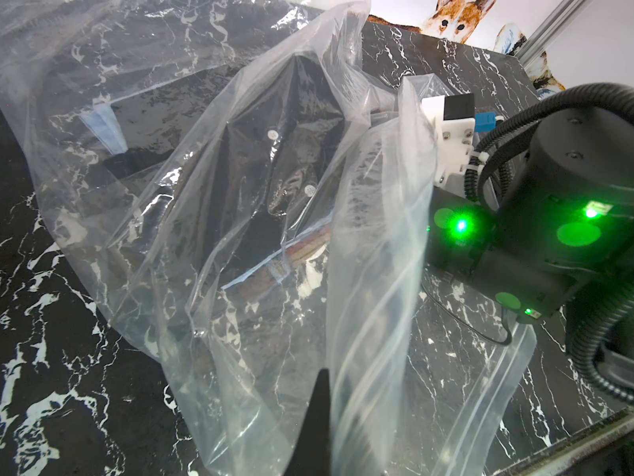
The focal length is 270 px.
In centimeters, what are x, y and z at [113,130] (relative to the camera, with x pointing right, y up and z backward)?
(-22.6, 11.3, -31.2)

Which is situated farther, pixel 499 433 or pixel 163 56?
pixel 163 56

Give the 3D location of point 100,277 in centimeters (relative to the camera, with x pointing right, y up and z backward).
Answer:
(-19.7, -3.4, -25.9)

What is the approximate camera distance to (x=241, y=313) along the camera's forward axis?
27.4cm

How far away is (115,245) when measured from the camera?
0.889ft

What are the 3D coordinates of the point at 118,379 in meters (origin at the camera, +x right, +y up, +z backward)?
(-0.164, -0.110, -0.236)

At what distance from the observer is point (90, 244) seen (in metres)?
0.267

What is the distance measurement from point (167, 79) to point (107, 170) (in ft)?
0.464

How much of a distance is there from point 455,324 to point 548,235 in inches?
9.23

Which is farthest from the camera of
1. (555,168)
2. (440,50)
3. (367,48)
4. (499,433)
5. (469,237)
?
(440,50)

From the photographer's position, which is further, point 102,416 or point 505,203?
point 102,416

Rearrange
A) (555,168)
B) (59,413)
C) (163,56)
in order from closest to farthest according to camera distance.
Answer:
1. (555,168)
2. (59,413)
3. (163,56)

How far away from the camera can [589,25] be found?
51.9 cm

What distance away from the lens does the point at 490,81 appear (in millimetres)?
561

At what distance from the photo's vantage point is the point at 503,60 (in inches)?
24.20

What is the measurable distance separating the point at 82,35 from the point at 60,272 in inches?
11.34

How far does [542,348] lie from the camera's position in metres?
0.348

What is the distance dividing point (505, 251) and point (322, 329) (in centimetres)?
18.7

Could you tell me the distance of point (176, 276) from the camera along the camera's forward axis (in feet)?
0.896

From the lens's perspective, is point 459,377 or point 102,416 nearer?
point 102,416

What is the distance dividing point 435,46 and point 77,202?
66.4cm

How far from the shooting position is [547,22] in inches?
22.84

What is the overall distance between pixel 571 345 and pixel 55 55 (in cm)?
54.8
